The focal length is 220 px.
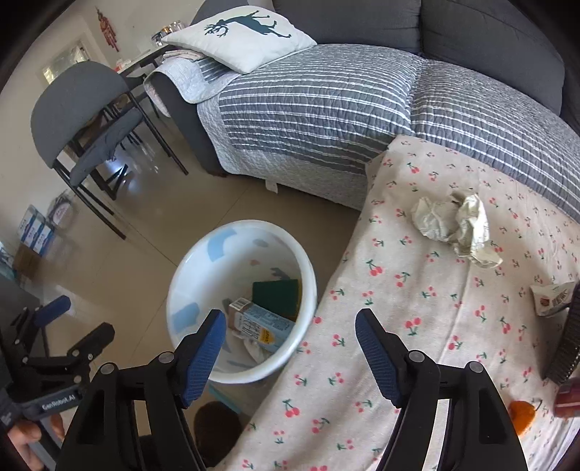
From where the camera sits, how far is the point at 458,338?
5.76 inches

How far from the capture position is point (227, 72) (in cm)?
46.2

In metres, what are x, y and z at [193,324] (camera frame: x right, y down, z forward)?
(-0.133, 0.094, 0.274)

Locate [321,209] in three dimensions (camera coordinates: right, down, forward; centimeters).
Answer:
(8.8, -13.5, 64.2)

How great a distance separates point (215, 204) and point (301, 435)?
2.547ft

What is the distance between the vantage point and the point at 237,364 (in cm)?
27.2

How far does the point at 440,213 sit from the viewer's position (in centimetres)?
17.9

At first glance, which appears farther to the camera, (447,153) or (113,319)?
(113,319)

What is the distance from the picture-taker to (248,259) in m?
0.33

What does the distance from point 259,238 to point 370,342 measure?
218mm

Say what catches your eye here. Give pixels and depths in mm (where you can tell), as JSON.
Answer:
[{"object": "small printed wrapper", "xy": [551, 298]}, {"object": "teal deer", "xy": [257, 25]}, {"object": "flat green-and-yellow scouring sponge", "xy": [277, 295], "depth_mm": 361}, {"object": "milk carton", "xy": [259, 324], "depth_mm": 306}, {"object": "dark grey sofa", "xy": [489, 32]}, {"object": "grey padded chair", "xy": [79, 105]}]

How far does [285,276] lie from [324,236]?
0.25 m

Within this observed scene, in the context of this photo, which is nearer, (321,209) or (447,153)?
(447,153)

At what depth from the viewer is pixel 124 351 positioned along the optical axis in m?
0.57

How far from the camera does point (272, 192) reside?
0.73 m

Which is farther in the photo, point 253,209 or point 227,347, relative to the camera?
point 253,209

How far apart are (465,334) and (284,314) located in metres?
0.26

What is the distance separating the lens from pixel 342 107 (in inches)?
12.55
